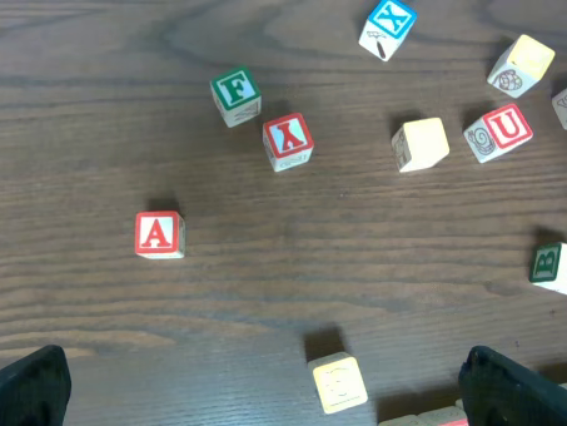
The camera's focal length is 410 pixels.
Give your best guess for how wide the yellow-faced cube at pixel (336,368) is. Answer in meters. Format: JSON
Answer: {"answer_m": 0.030}
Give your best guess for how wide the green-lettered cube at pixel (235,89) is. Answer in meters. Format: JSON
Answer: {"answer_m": 0.034}
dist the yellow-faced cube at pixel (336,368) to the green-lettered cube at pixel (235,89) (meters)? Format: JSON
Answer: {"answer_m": 0.216}
